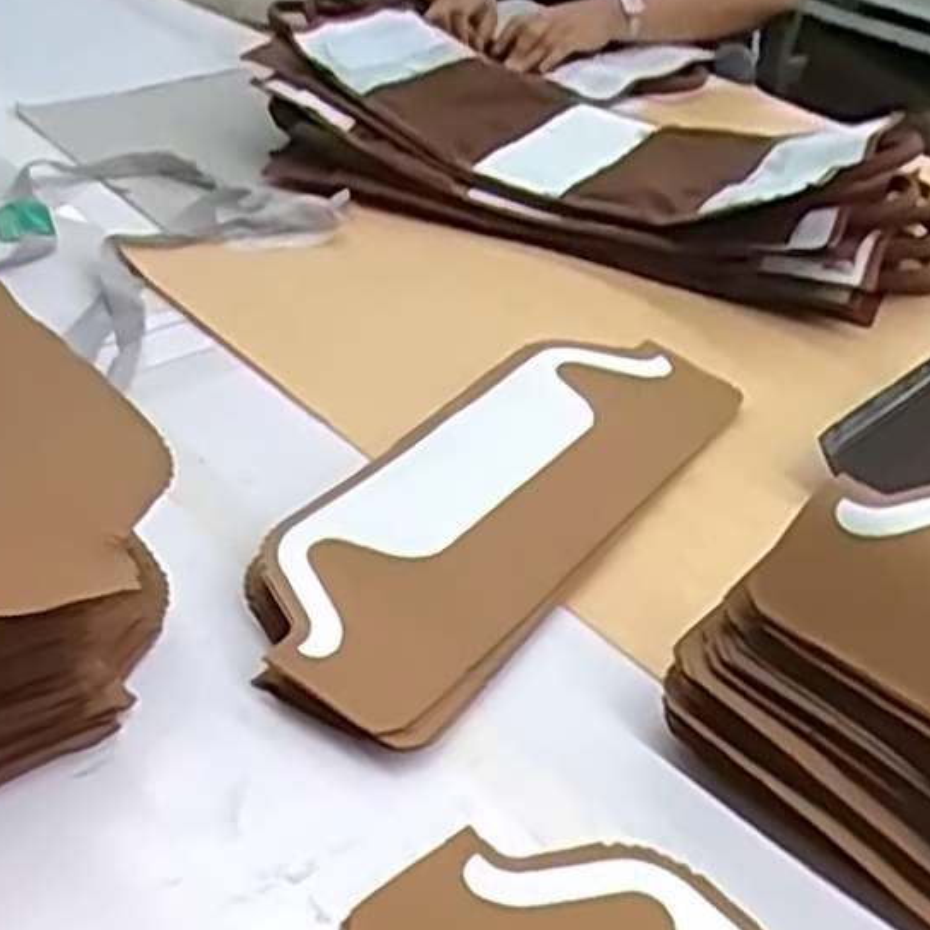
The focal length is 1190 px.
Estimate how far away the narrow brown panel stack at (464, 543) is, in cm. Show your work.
Endpoints: (646, 343), (307, 710)
Actual size ≈ 29.5 cm
Apparent size = sqrt((646 - 307)^2 + (710 - 343)^2) = 500 px
Distance = focal length * actual size / apparent size = 1190 * 29.5 / 500 = 70.2 cm
